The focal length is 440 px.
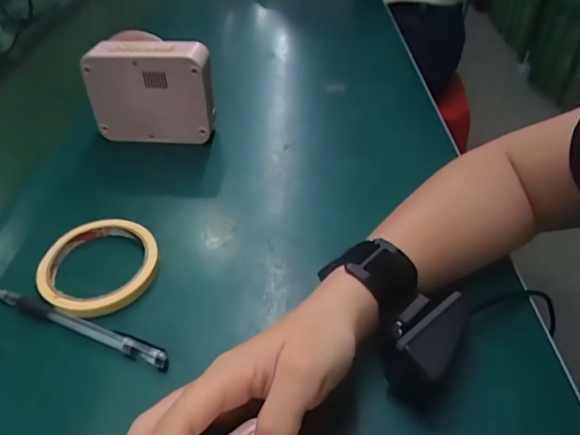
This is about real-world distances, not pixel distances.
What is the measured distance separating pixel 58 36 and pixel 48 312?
0.908 metres

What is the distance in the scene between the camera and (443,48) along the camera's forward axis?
1.024 m

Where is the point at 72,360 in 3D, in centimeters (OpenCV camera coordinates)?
(-14.6, 9.6, 28.1)

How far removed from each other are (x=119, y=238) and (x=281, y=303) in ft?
0.527

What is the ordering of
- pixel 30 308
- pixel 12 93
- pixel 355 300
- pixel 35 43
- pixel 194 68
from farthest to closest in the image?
1. pixel 35 43
2. pixel 12 93
3. pixel 194 68
4. pixel 30 308
5. pixel 355 300

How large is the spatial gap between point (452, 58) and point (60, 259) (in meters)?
1.027

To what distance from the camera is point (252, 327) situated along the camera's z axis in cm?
30.7

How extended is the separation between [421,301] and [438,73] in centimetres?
94.6

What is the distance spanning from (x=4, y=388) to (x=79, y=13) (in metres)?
1.102

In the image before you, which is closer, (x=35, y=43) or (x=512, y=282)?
(x=512, y=282)

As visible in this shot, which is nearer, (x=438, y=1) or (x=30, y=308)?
(x=30, y=308)

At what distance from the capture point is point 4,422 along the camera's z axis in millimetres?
253

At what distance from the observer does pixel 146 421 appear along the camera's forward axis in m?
0.210

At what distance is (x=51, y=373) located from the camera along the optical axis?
0.275 m

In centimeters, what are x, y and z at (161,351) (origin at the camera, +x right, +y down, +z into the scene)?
(-8.5, 8.9, 28.2)

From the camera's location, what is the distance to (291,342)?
216mm

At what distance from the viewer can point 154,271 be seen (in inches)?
13.24

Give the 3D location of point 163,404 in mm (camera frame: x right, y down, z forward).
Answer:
(-64, 94, 214)

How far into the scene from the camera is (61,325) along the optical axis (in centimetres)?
29.7

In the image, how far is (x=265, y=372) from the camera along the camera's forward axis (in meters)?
0.208

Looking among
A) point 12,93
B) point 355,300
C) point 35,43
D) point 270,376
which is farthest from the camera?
point 35,43

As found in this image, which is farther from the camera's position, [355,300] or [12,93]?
[12,93]

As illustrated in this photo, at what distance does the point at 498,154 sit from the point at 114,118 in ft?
1.216
